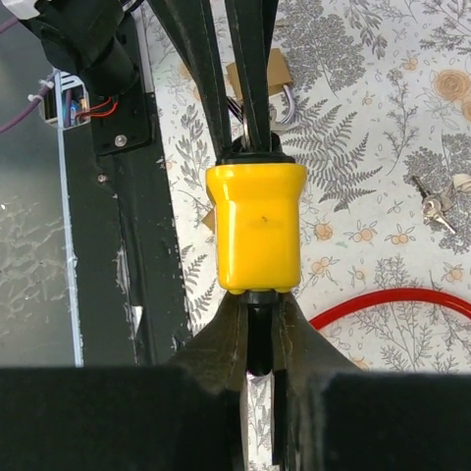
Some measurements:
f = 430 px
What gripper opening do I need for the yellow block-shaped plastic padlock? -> 0.023 meters
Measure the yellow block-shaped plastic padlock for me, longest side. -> 0.033 meters
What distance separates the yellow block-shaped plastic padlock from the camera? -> 0.112 meters
